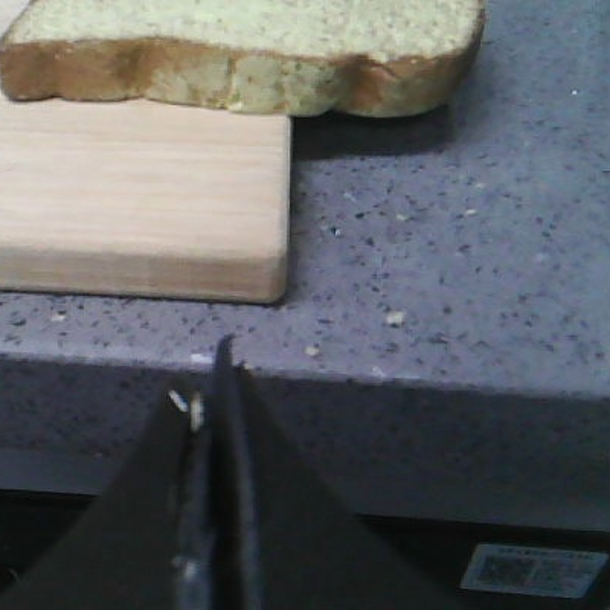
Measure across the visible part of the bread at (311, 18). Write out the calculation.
Actual span ≈ 14.1 cm
Edge pixels: (29, 2), (483, 29)
Apparent span = √((483 - 29)² + (29 - 2)²) = 455 px
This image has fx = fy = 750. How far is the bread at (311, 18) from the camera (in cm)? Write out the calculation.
Depth = focal length × actual span / apparent span = 750 × 14.1 / 455 = 23.2 cm
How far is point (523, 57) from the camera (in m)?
0.276
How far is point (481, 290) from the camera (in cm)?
18.3
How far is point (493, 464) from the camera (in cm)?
17.4
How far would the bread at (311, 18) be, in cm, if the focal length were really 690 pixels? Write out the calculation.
Depth = focal length × actual span / apparent span = 690 × 14.1 / 455 = 21.4 cm
